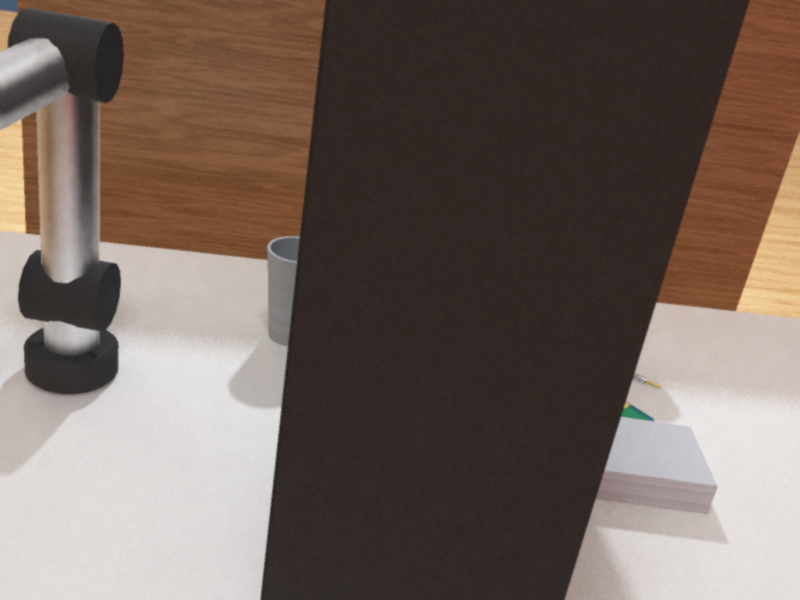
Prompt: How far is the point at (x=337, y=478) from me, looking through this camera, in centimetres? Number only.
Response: 57.3

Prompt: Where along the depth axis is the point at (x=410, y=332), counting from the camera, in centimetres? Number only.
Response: 52.4

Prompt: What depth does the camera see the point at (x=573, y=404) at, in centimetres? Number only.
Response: 53.4

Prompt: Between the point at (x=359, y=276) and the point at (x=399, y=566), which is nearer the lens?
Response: point at (x=359, y=276)

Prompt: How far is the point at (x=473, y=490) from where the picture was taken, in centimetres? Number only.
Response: 56.8

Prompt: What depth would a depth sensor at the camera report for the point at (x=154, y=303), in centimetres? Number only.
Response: 107.3

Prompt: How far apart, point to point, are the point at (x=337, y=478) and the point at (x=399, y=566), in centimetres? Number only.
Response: 7.7

